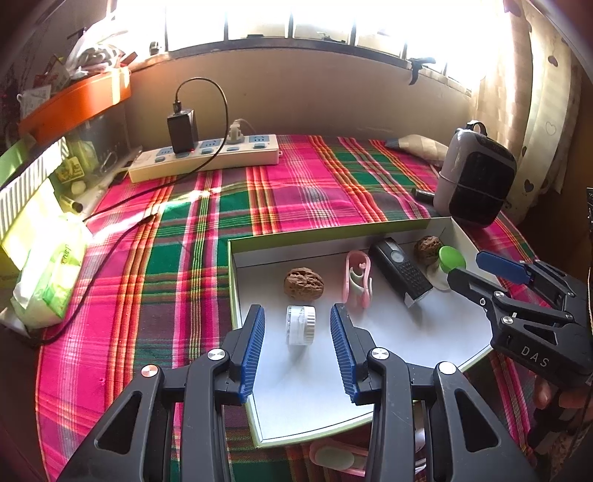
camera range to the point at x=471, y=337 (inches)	6.2
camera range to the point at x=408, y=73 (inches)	14.8
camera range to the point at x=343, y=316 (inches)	4.1
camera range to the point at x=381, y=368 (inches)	2.8
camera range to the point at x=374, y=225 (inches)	7.8
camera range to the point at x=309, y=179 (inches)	12.2
